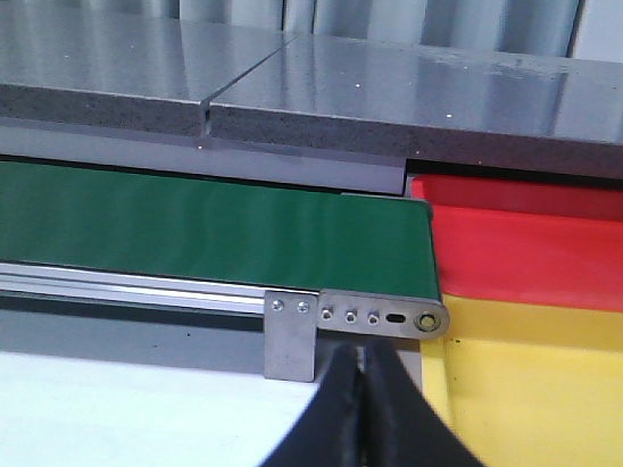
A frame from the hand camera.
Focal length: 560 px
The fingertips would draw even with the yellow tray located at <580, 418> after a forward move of 0.194 m.
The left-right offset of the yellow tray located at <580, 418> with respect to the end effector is 0.133 m right.
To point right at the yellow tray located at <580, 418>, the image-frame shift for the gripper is down.
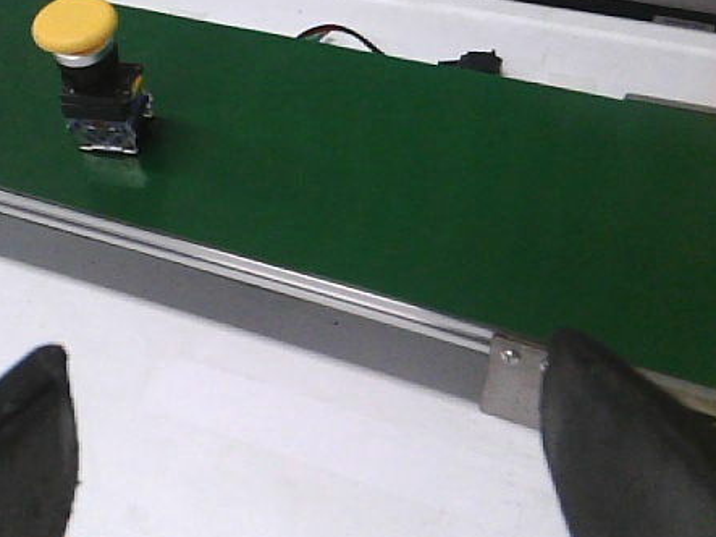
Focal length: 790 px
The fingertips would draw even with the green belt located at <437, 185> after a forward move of 0.251 m.
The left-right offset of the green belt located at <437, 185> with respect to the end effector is 0.059 m right.
